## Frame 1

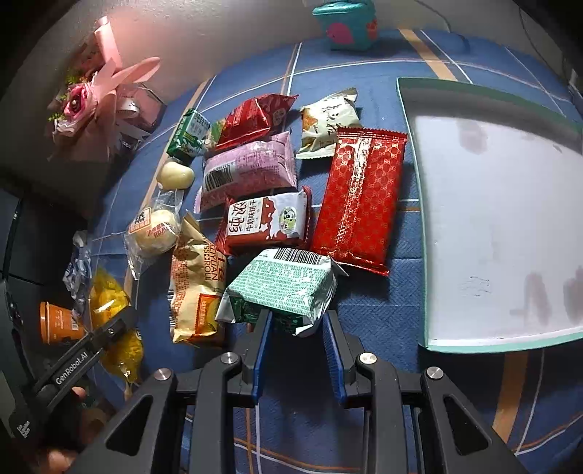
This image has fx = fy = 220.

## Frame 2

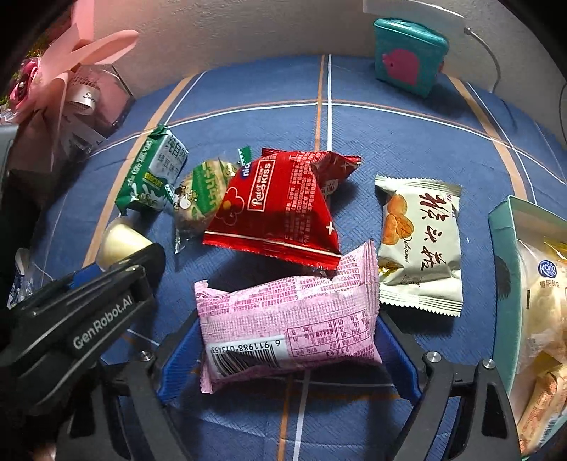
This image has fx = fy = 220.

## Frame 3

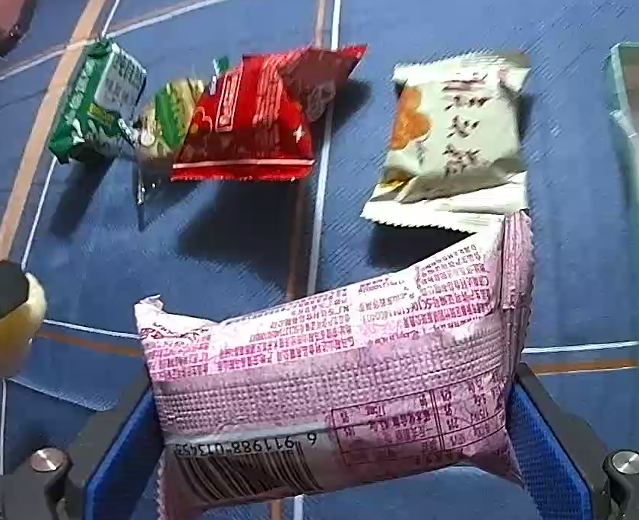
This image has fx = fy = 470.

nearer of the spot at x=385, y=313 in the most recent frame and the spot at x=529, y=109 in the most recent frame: spot at x=385, y=313 in the most recent frame
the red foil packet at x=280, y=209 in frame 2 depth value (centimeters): 9.8
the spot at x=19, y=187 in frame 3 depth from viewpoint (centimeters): 29.0
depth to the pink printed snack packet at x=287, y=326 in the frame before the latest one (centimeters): 8.7
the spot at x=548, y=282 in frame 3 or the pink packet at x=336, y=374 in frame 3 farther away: spot at x=548, y=282 in frame 3
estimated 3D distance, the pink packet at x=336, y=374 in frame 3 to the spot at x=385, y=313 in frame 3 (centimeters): 1.6
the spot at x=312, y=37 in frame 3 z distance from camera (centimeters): 24.1
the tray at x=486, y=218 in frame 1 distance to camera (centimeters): 12.0
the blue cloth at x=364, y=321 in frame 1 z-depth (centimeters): 14.1
